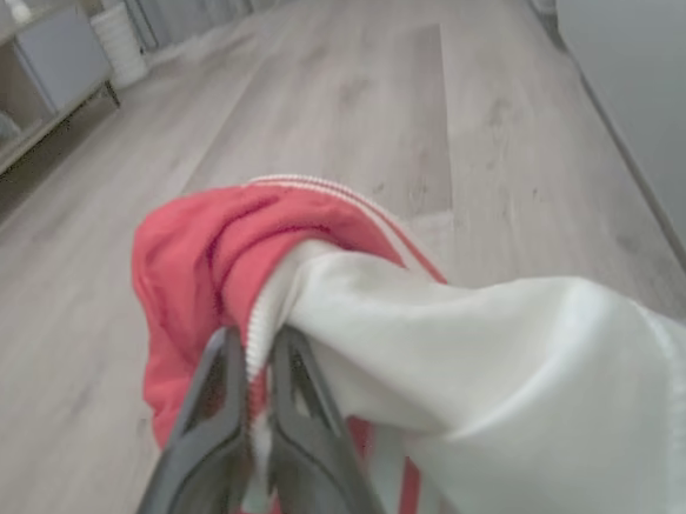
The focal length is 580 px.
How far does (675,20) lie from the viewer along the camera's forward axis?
0.70m

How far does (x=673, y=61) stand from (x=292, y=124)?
121.4 cm

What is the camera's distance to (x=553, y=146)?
1.20 m

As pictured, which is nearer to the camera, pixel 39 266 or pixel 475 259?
pixel 475 259

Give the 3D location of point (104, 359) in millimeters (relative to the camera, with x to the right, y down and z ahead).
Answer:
(-466, 199, 1061)

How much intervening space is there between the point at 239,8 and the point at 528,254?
3077 mm

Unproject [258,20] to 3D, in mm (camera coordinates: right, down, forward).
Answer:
(-481, -1327, 3284)

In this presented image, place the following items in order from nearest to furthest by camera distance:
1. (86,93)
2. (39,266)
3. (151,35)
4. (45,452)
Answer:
1. (45,452)
2. (39,266)
3. (86,93)
4. (151,35)

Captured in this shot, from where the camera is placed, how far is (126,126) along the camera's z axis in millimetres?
2388

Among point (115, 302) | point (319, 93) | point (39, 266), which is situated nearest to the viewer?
point (115, 302)

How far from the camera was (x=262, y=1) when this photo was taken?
11.378ft

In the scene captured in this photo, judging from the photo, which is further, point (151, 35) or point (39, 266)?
point (151, 35)

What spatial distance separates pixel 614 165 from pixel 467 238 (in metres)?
0.29

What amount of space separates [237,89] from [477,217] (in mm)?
1480

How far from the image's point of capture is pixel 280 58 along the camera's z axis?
2435 mm

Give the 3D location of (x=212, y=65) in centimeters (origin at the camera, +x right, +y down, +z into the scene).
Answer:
(-62.5, -91.7, 275.2)

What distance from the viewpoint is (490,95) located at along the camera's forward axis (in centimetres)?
149.5

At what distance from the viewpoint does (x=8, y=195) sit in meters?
2.13

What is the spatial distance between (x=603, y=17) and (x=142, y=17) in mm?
3253

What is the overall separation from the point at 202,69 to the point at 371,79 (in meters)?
1.21

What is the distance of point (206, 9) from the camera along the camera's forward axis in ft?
11.47

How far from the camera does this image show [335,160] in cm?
146.6

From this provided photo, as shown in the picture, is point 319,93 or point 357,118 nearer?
point 357,118
